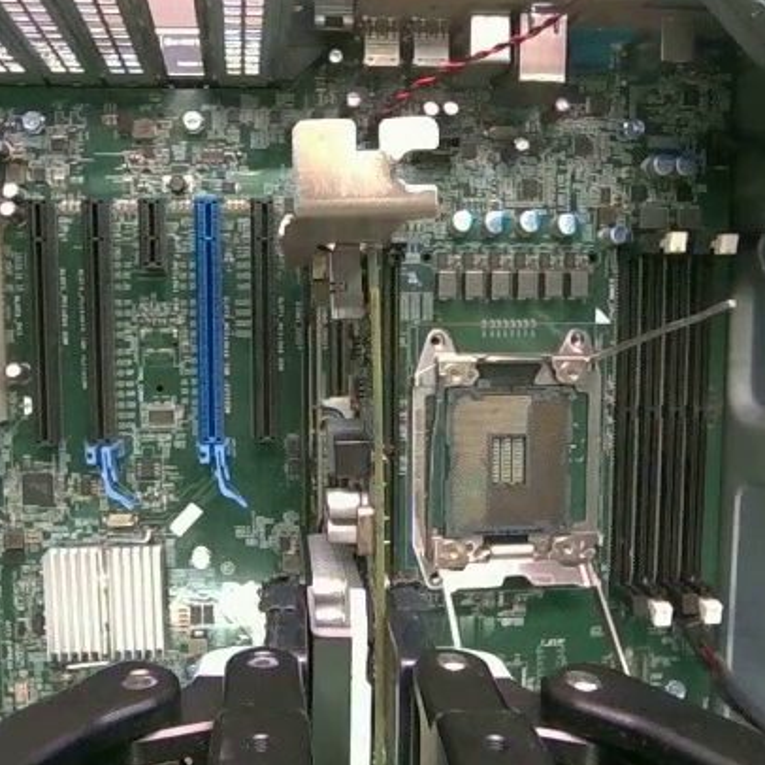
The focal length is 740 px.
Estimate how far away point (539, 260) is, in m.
0.288
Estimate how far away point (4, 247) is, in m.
0.273
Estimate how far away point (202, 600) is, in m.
0.289
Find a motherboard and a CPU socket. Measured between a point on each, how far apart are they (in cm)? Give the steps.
Motherboard: at (132, 472), depth ≈ 28.3 cm
CPU socket: at (505, 460), depth ≈ 29.2 cm
Gap across the image ≈ 14.5 cm
Depth gap = 29.2 - 28.3 = 0.9 cm
Distance = √(gap across the image² + depth gap²) = √(14.5² + 0.9²) = 14.5 cm
